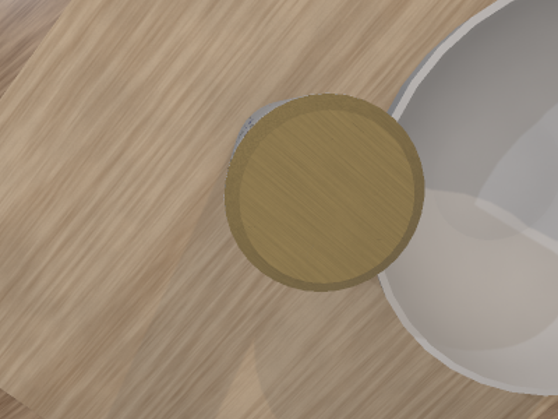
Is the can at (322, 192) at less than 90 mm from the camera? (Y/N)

N

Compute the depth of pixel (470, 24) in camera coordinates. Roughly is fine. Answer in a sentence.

It's 183 mm away.

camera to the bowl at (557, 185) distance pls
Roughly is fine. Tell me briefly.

Somewhere near 269 mm.

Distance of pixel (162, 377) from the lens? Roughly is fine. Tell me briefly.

About 280 mm.

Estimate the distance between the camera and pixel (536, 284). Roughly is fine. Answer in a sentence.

The camera is 265 mm from pixel (536, 284).

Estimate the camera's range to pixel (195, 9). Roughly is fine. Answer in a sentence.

It's 243 mm away.

